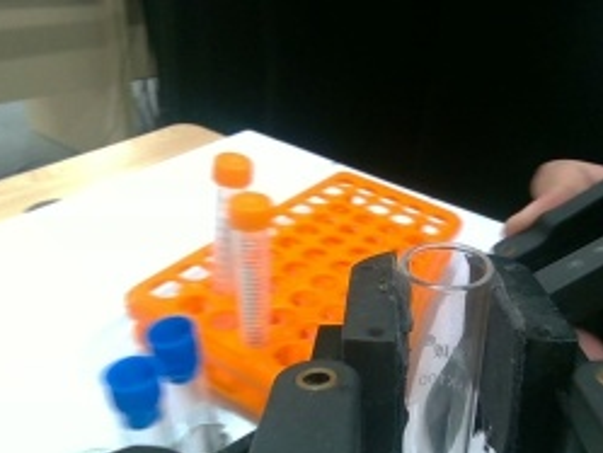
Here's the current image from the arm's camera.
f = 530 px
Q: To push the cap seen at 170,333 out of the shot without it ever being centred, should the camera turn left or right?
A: Right
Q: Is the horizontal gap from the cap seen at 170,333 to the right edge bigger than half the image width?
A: Yes
